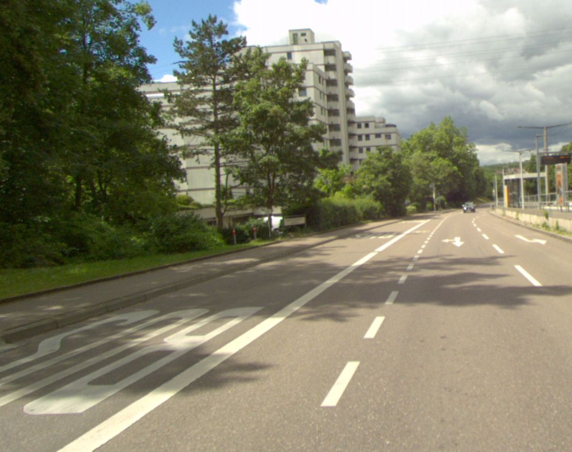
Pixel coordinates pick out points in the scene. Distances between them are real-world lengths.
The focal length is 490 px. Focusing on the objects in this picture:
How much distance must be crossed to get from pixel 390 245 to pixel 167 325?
12.6 m

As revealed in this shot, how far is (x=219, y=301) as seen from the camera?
32.8 ft

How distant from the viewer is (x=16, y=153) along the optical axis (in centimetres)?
1980

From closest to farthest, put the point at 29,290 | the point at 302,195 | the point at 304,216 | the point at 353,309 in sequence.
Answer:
the point at 353,309 → the point at 29,290 → the point at 302,195 → the point at 304,216

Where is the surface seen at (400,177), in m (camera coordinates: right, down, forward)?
(11.77, -4.94, 48.98)

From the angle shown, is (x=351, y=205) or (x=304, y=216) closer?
(x=304, y=216)

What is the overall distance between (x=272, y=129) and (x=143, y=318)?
16668 mm

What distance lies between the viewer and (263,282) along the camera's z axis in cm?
1211

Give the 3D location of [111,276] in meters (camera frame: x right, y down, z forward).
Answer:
(-3.70, 1.17, 13.40)

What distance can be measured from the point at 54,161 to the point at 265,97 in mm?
10431

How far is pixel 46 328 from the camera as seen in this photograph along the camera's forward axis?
8316mm

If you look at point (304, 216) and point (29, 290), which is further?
point (304, 216)

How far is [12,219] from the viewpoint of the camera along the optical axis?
1961 cm

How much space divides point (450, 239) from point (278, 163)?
9.08m

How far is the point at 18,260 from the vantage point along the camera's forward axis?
17193mm

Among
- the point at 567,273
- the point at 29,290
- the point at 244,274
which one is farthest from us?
the point at 244,274

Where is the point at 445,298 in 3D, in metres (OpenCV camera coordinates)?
(2.77, 1.28, 8.16)

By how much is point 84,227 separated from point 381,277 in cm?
1293

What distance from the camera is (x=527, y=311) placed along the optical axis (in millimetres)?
6676

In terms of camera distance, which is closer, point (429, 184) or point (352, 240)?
point (352, 240)

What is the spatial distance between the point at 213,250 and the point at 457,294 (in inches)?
533

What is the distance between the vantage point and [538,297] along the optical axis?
749 centimetres

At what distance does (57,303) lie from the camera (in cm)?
1052
